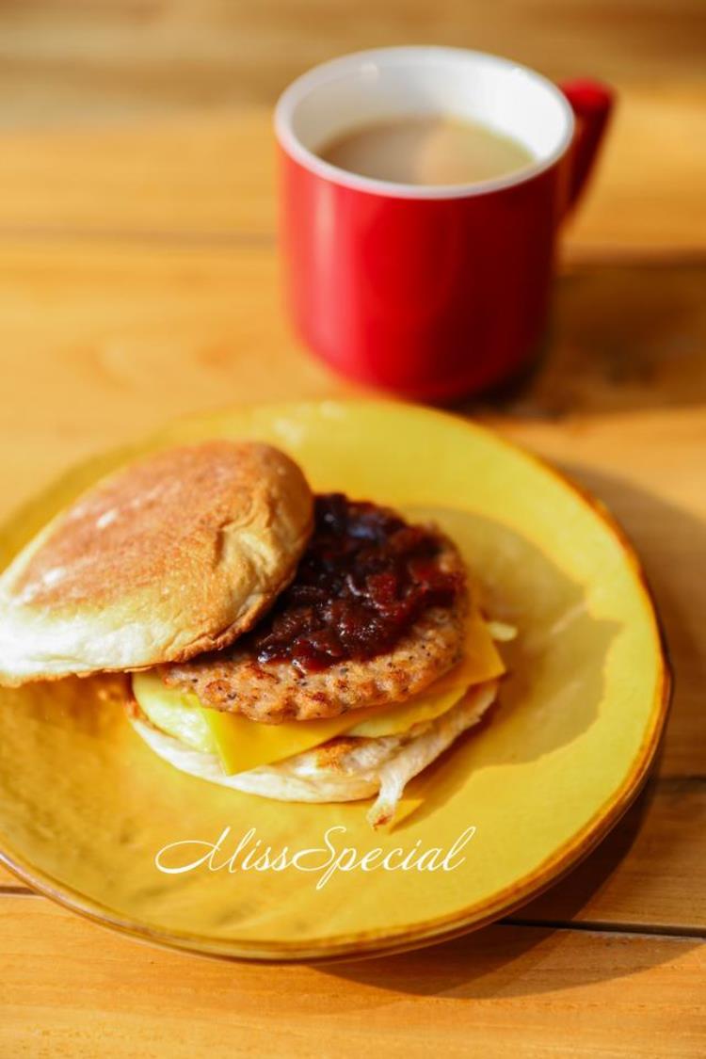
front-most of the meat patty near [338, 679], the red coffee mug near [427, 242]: the meat patty
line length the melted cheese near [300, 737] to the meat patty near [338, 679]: 2 centimetres
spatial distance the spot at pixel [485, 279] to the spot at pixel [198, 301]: 14 centimetres
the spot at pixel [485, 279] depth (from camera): 57 centimetres
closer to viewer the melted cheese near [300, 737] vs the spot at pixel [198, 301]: the melted cheese near [300, 737]
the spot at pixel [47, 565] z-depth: 47 centimetres
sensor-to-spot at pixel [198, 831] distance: 45 centimetres
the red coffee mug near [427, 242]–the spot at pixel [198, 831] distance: 21 centimetres
